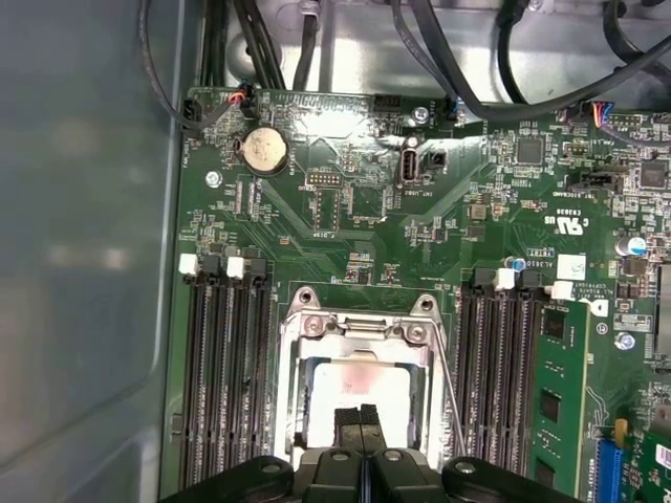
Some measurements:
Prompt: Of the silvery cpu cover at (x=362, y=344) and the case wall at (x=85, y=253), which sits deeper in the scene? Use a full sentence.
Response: Depth comparison of the silvery cpu cover at (x=362, y=344) and the case wall at (x=85, y=253): the farther is the silvery cpu cover.

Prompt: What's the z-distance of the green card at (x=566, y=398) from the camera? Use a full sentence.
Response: The distance between the lens and the green card at (x=566, y=398) is 6.5 inches.

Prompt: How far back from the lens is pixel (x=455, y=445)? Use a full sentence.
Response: In camera coordinates, pixel (x=455, y=445) has a depth of 7.4 inches.

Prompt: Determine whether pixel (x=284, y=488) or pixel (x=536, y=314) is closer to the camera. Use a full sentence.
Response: Of pixel (x=536, y=314) and pixel (x=284, y=488), the one nearer the lens is pixel (x=284, y=488).

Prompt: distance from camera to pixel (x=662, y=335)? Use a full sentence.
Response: In this image, the depth of pixel (x=662, y=335) is roughly 7.4 inches.

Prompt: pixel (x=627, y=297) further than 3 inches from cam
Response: Yes

